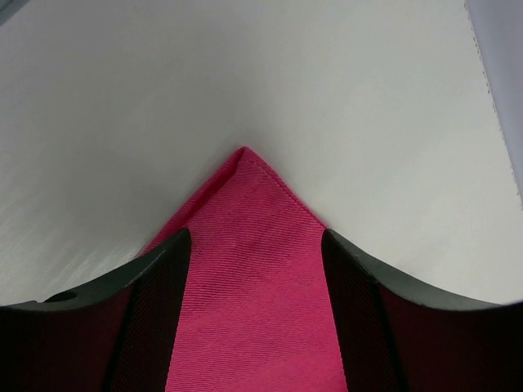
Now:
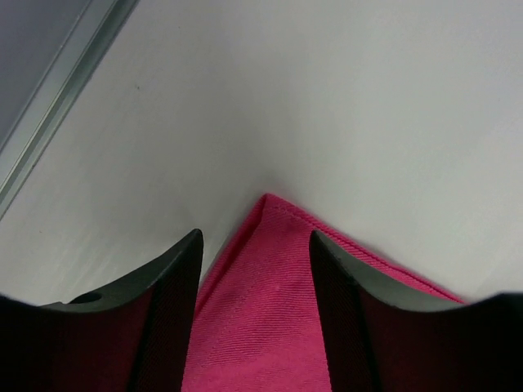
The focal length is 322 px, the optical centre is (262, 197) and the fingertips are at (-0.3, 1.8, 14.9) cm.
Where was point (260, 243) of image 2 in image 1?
[229, 195]
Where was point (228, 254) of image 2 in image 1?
[195, 200]
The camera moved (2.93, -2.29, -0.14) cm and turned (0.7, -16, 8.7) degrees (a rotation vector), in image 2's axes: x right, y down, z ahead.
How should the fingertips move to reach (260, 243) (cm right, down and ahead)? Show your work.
In image 1: (229, 195)
Lens distortion: small
Without the rotation = (229, 195) rotated by (-0.7, 16, -8.7) degrees = (320, 197)
Parallax in x = 320 - 260 = 60 px
Pixels from centre = 320 - 262 = 58 px
Depth = (focal length × move right - pixels from centre × move ahead) / parallax = (322 × 2.93 - 58 × (-0.14)) / 60 = (943.46 - (-8.12)) / 60 = 951.58 / 60 = 15.9 cm
Right of the camera = (x - centre x) × depth / focal length = (260 - 262) × 15.9 / 322 = -0.1 cm
Down from the camera = (y - centre y) × depth / focal length = (243 - 197) × 15.9 / 322 = 2.3 cm
From the fingertips = (right, down, depth) - fingertips = (-0.1, 2.3, 15.9) - (-0.3, 1.8, 14.9) = (0.2, 0.5, 1.0) cm
Between the fingers? yes
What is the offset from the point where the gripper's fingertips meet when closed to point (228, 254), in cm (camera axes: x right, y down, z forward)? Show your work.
In image 1: (195, 200)
Lens distortion: small
Without the rotation = (195, 200) rotated by (-0.7, 16, -8.7) degrees = (287, 207)
Parallax in x = 287 - 228 = 59 px
Pixels from centre = 287 - 262 = 25 px
Depth = (focal length × move right - pixels from centre × move ahead) / parallax = (322 × 2.93 - 25 × (-0.14)) / 59 = (943.46 - (-3.5)) / 59 = 946.96 / 59 = 16.1 cm
Right of the camera = (x - centre x) × depth / focal length = (228 - 262) × 16.1 / 322 = -1.7 cm
Down from the camera = (y - centre y) × depth / focal length = (254 - 197) × 16.1 / 322 = 2.9 cm
From the fingertips = (right, down, depth) - fingertips = (-1.7, 2.9, 16.1) - (-0.3, 1.8, 14.9) = (-1.4, 1.1, 1.2) cm
Between the fingers? maybe
